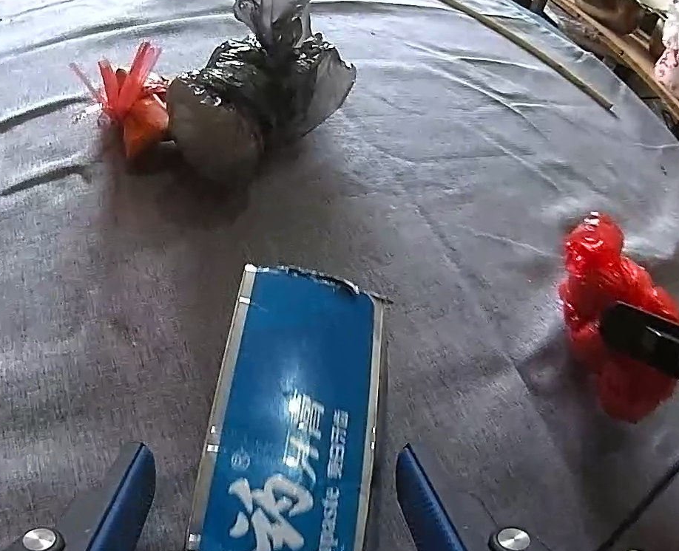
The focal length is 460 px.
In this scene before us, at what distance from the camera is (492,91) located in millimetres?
331

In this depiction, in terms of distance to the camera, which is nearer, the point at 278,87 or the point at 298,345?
the point at 298,345

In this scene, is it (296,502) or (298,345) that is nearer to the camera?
(296,502)

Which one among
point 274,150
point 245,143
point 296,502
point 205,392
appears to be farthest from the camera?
point 274,150

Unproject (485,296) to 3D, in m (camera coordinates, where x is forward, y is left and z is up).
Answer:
(0.206, -0.069, -0.008)

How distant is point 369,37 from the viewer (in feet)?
1.123

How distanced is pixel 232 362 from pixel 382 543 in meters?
0.087

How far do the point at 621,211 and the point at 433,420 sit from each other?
0.767ft

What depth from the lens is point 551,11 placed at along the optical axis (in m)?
1.065

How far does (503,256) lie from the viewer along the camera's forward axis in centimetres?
22.4

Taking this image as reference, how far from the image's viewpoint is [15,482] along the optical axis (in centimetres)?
11.5

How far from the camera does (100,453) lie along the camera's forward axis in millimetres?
130

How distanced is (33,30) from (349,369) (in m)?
0.402

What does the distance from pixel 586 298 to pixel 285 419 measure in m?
0.138

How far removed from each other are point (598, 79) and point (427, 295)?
0.415 meters

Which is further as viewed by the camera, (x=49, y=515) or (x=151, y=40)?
(x=151, y=40)

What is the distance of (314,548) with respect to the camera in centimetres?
8.4

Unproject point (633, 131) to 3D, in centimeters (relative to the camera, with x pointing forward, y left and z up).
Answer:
(37.7, -30.4, 15.4)

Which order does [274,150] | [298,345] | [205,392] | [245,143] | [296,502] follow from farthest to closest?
[274,150] > [245,143] > [205,392] > [298,345] > [296,502]

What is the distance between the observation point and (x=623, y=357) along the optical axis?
15.4 centimetres

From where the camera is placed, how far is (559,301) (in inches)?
8.45

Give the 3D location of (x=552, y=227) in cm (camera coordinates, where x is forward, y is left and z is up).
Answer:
(24.9, -12.7, 3.1)

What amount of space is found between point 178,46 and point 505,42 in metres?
0.331
